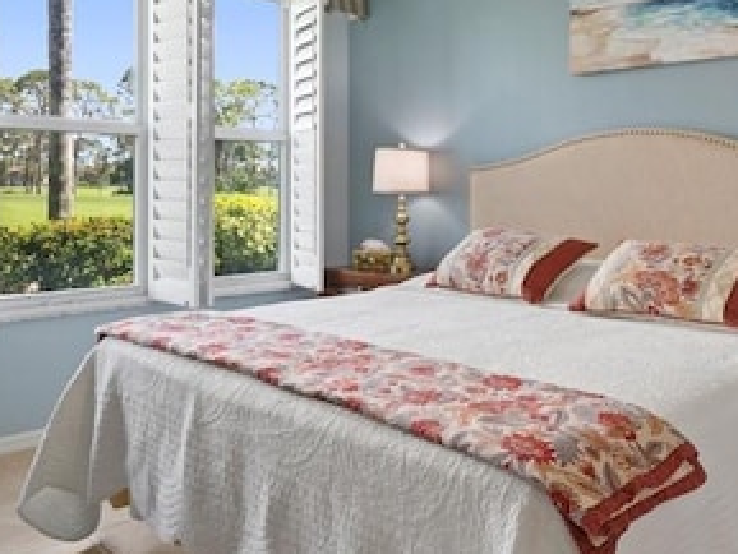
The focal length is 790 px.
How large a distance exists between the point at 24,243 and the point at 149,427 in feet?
6.18

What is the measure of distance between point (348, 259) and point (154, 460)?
9.07ft

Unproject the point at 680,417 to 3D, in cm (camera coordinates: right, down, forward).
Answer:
(70, 31, 178)

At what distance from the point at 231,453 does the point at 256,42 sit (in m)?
3.12

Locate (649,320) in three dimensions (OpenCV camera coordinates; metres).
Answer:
(0.96, 0.14, 2.67)

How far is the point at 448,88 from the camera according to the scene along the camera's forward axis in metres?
4.30

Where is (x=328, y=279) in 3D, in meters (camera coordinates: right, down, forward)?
(-0.22, 0.00, 4.53)

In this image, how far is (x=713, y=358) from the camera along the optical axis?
84.8 inches

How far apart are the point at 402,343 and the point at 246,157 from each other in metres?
2.49

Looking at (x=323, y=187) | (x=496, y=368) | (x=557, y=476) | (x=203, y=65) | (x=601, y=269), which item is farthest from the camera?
(x=323, y=187)

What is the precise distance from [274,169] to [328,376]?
2907mm

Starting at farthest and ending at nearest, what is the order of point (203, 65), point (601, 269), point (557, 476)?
1. point (203, 65)
2. point (601, 269)
3. point (557, 476)

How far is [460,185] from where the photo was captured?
4286 millimetres

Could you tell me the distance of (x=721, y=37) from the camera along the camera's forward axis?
120 inches

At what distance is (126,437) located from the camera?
8.25ft

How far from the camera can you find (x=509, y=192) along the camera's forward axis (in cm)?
387

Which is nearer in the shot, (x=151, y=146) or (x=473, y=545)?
(x=473, y=545)

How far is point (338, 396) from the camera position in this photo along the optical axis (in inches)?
74.3

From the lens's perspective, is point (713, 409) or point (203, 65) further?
point (203, 65)

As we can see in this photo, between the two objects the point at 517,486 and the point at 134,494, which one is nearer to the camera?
the point at 517,486

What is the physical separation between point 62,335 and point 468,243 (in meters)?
1.95

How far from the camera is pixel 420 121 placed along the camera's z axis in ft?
14.7

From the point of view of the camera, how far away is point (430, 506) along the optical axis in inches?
63.2
